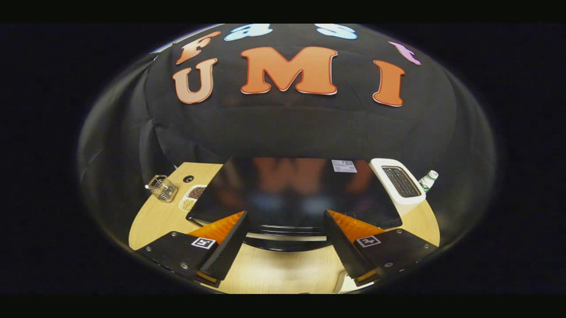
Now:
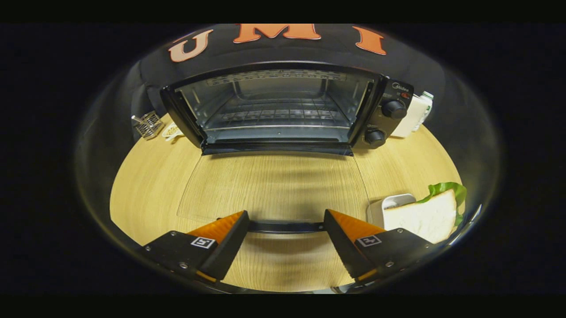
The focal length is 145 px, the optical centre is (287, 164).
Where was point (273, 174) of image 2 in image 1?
[279, 271]
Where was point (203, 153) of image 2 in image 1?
hidden
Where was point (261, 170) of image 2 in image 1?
[271, 267]
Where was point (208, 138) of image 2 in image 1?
hidden
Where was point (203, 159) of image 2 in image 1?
hidden
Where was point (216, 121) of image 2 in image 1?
hidden
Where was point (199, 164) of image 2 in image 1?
hidden
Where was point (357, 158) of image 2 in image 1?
hidden
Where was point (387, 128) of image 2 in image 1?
hidden
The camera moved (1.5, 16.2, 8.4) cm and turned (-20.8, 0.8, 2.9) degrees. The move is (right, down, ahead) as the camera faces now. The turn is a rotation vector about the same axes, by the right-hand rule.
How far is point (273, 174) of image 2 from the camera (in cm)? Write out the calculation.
In image 1: (279, 271)
Lens distortion: too large to triangulate
Depth by eye ~ 25.5 cm
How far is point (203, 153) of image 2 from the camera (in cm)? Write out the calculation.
In image 1: hidden, so can't triangulate
Depth by eye ~ 25.6 cm
